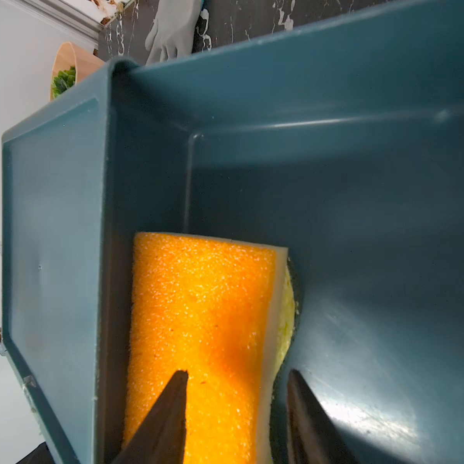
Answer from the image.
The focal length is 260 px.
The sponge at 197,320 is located 2.6 cm from the end effector's fingertips.
